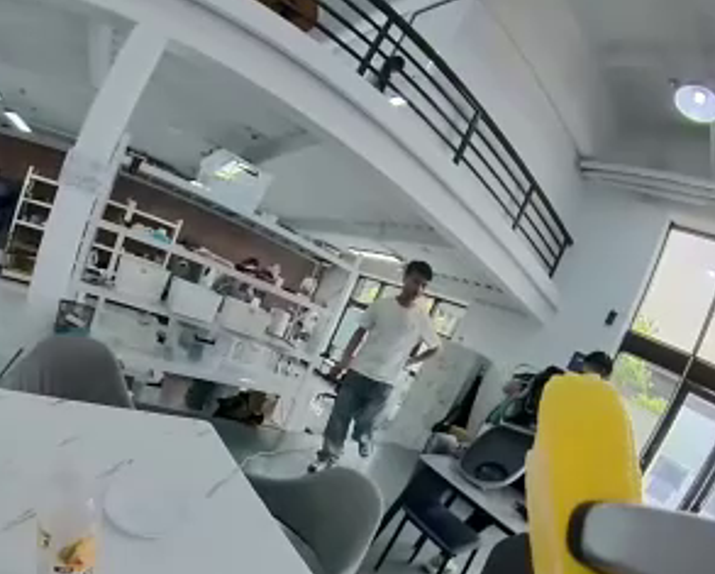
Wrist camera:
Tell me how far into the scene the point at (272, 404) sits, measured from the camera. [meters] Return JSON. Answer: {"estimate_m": 3.12}
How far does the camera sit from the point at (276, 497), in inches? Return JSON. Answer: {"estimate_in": 37}
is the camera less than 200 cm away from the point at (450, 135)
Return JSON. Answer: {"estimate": false}
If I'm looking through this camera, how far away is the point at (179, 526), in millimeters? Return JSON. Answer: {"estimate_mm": 460}
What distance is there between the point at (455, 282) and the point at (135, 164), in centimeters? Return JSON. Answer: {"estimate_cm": 451}
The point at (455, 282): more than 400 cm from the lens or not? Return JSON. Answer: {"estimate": true}
